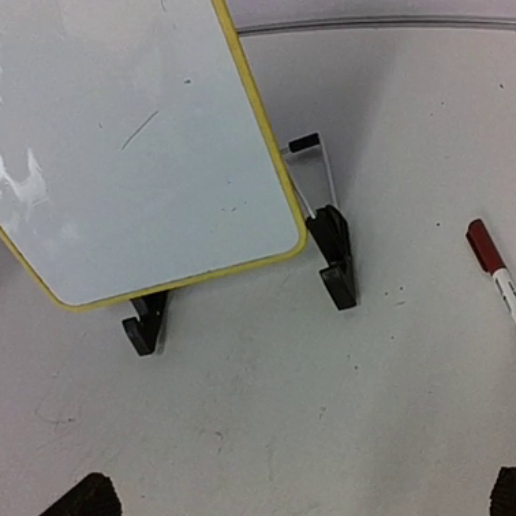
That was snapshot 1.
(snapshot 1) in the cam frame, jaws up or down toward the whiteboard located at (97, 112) Up.
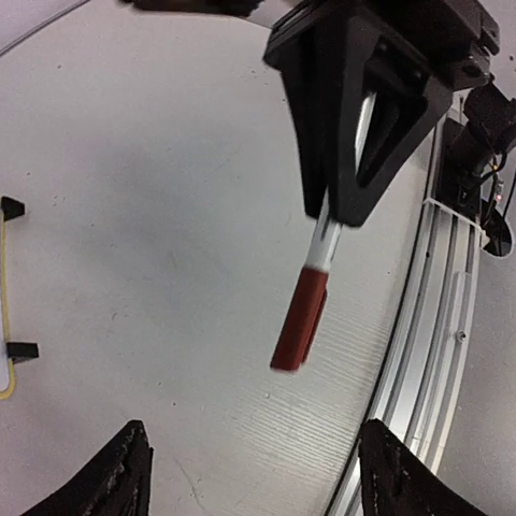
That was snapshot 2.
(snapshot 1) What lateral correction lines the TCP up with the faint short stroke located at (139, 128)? 3.9 inches left.
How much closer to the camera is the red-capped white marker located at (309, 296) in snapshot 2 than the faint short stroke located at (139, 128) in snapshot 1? 4.5 inches.
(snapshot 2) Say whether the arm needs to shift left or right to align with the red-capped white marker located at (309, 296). Right.
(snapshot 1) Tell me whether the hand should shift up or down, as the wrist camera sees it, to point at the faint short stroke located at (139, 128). Up.
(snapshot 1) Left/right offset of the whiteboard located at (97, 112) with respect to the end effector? 4.8 inches left.
